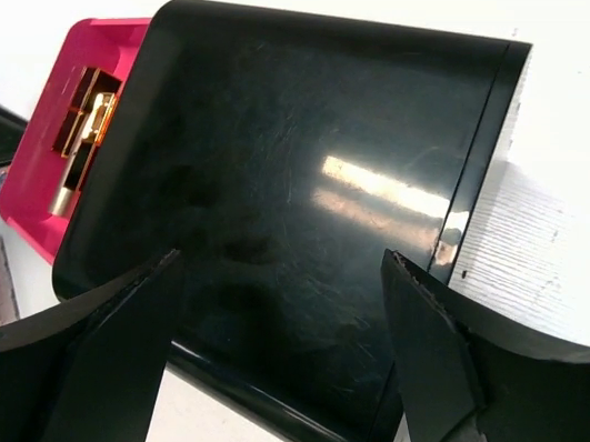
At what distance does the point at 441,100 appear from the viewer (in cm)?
16.4

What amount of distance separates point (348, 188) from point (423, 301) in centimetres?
7.9

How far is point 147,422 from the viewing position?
0.117 meters

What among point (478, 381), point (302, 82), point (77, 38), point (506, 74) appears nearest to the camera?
point (478, 381)

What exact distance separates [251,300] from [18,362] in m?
0.120

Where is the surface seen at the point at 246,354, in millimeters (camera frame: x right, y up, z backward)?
(-20, -54, -178)

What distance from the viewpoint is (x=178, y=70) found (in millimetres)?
219

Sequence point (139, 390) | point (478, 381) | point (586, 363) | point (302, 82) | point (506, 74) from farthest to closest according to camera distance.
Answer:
point (302, 82), point (506, 74), point (139, 390), point (478, 381), point (586, 363)

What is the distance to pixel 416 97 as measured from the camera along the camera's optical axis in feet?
0.551

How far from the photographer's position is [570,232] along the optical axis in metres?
0.299

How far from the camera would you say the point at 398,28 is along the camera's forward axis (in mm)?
183

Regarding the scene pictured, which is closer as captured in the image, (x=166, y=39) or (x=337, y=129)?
(x=337, y=129)

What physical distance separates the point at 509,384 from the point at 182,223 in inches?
6.43

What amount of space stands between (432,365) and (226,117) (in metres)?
0.147

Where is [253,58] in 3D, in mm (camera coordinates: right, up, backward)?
(-19, 76, -202)

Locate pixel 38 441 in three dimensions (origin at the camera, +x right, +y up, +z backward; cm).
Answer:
(-4.1, -3.5, -7.0)

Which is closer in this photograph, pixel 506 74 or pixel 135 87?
pixel 506 74

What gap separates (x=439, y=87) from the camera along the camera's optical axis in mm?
165

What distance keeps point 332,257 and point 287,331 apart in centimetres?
3.4

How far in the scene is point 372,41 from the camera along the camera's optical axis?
0.594 ft

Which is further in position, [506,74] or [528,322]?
[528,322]

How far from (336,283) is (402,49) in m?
0.099

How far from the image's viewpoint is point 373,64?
17.8 centimetres
